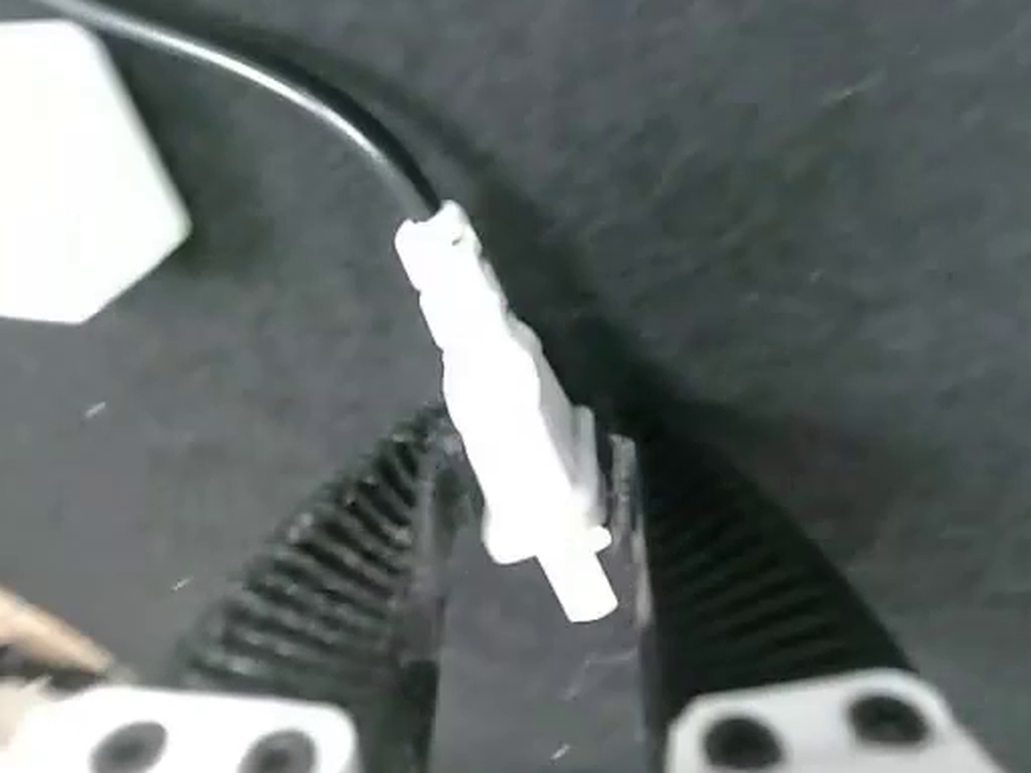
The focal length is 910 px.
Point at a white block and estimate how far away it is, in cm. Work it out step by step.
Pixel: (65, 202)
Opposite edges: (70, 25), (70, 321)
Apparent size = 321 - 25 = 296 px
Physical size ≈ 3.4 cm
Distance from the camera = focal length * physical size / apparent size = 910 * 3.4 / 296 = 10.5 cm
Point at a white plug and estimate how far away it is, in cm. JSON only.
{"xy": [527, 438], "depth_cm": 10.6}
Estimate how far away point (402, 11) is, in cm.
9.4
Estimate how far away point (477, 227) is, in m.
0.107
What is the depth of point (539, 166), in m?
0.101
